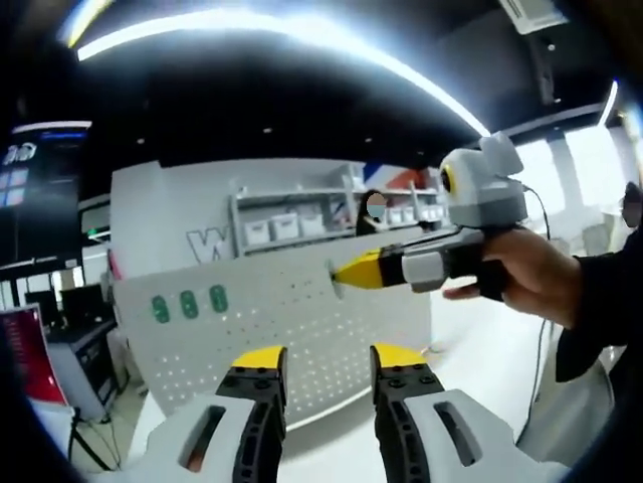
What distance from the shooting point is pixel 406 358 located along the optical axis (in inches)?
3.35

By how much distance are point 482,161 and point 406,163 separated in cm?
474.0

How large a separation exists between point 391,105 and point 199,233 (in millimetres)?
3061

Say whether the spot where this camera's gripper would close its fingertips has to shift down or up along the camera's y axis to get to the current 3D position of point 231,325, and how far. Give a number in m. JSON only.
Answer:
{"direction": "down", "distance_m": 0.077}

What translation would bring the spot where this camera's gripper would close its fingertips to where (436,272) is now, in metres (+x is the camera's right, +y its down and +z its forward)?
(0.083, -0.032, 0.015)

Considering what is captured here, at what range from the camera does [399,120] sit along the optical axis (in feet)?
8.883

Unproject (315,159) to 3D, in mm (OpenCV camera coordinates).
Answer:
(-151, -1429, 3335)

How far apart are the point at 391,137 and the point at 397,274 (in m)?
3.645

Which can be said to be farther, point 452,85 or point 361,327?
point 452,85

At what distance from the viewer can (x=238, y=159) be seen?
2.690 meters

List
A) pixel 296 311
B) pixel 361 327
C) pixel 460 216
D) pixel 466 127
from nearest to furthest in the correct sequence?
pixel 460 216
pixel 296 311
pixel 361 327
pixel 466 127

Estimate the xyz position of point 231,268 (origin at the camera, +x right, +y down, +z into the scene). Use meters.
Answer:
(-0.148, 0.035, 0.315)

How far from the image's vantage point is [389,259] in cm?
16.1

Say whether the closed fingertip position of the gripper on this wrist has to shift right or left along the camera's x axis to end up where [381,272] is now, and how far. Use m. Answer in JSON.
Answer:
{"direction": "right", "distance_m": 0.047}

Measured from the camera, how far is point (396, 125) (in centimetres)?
282.0

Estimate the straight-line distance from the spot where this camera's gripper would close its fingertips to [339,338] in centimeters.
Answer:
30.8

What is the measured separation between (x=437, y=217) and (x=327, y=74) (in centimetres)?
350.4

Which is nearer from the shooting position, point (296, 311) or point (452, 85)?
point (296, 311)

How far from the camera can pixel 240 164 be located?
8.837 ft

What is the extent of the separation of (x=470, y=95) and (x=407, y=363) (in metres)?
3.790

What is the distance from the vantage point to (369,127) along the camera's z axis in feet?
9.120

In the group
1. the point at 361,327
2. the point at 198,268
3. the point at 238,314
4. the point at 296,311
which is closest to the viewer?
the point at 198,268

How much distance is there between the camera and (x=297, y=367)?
35.2 cm

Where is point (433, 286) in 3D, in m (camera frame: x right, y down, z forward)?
(0.089, 0.033, 0.157)

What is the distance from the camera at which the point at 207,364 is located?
0.274 metres

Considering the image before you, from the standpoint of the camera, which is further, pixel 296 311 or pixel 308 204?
pixel 308 204

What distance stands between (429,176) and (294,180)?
335.9 centimetres
